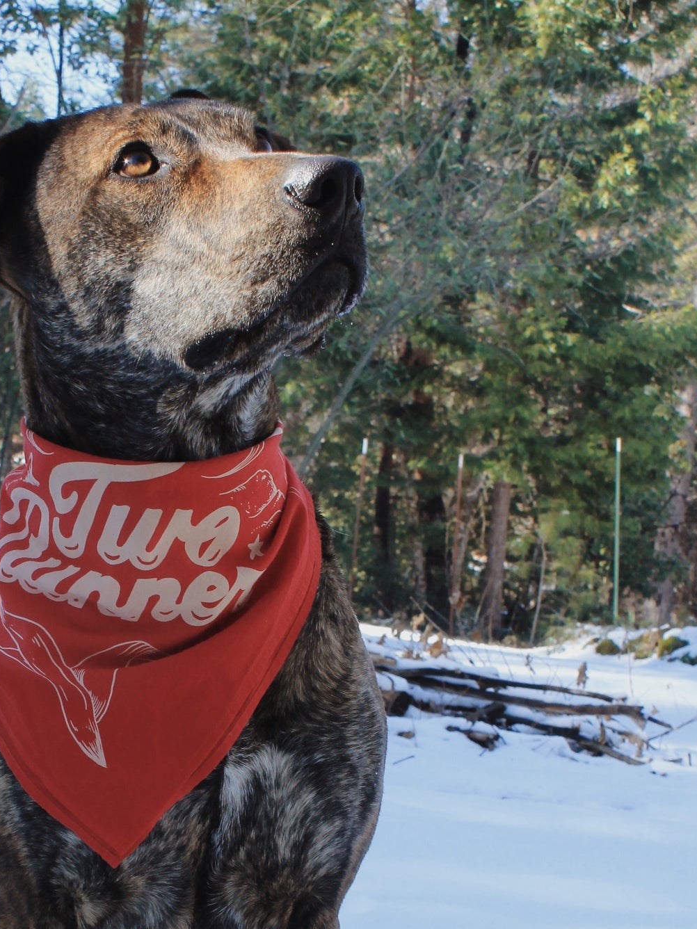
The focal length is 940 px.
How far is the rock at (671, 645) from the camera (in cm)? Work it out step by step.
Edge pixels: (658, 656), (688, 640)
True size ≈ 23.6 cm
Size in the image = √((688 - 658)² + (656 - 640)²) = 34 px
Distance from the camera = focal length × true size / size in the image = 940 × 23.6 / 34 = 652.5 cm
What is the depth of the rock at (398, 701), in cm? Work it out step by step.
Edge pixels: (383, 700), (412, 700)
True size ≈ 13.6 cm
Size in the image = 412 - 383 = 29 px
Distance from the camera = focal length × true size / size in the image = 940 × 13.6 / 29 = 440.8 cm
